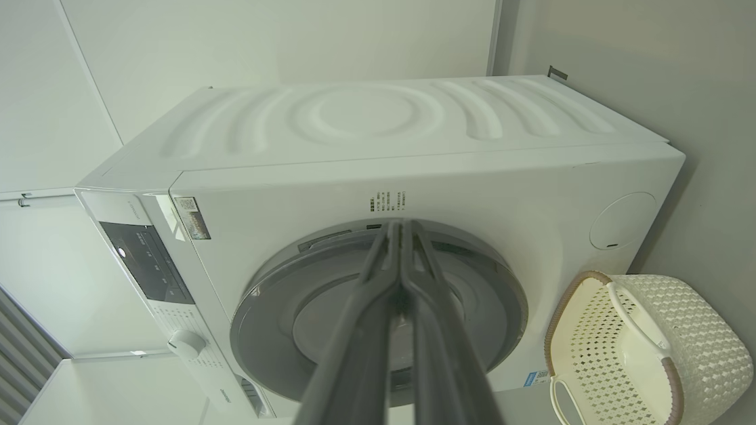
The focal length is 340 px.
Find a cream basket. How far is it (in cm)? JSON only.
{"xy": [666, 353], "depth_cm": 36.4}
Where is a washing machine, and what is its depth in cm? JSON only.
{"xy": [241, 200], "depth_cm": 37.6}
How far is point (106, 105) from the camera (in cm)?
88.3
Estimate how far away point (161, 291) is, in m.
0.442
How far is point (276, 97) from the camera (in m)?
0.566
